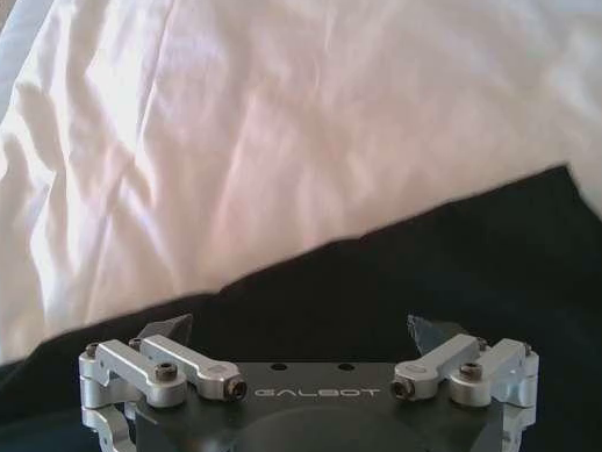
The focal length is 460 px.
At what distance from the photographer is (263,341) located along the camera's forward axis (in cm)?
30.1

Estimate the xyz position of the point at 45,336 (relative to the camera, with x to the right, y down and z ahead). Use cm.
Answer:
(-22.6, 9.8, 39.1)

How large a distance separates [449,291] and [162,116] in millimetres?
307

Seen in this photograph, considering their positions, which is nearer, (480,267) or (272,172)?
(480,267)

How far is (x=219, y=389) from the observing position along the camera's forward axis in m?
0.120

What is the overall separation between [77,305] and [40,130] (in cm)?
24.9

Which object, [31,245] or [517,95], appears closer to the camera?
[517,95]

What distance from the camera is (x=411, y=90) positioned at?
0.356 m

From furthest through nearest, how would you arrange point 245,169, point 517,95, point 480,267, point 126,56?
point 126,56 > point 245,169 > point 517,95 > point 480,267

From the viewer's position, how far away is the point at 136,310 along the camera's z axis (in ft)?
1.110

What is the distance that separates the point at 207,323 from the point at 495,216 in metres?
0.199

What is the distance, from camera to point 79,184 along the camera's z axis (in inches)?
17.30

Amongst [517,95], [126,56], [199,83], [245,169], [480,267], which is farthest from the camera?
[126,56]

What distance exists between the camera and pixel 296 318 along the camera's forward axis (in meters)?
0.300

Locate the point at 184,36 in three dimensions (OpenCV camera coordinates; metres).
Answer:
(-0.120, -0.195, 0.458)

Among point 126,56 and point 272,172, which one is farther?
point 126,56

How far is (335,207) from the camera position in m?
0.336

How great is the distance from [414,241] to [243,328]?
0.416 feet

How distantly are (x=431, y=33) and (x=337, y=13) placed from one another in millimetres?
91

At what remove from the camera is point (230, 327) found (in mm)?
310

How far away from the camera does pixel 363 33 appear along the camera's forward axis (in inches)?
15.34

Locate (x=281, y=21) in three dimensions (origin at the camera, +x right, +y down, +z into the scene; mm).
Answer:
(-18, -195, 429)

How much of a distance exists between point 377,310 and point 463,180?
110mm
